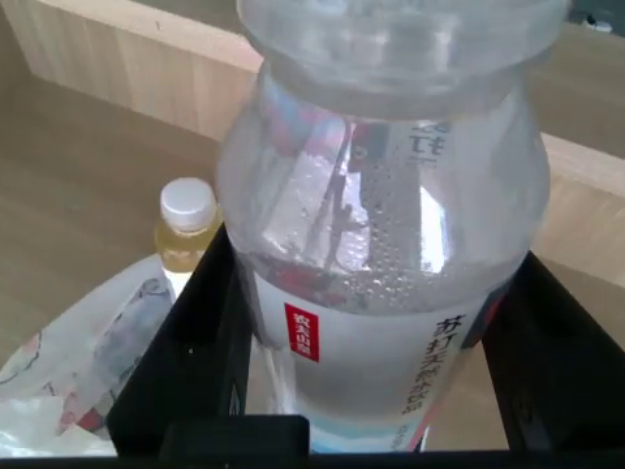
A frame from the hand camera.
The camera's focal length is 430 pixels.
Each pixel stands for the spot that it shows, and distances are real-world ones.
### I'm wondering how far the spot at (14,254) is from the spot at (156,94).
26.0 centimetres

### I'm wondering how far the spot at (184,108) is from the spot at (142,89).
6.2 centimetres

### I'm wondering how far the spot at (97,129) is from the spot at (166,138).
9.6 centimetres

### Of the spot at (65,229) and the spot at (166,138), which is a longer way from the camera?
the spot at (166,138)

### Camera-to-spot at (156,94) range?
56.4 centimetres

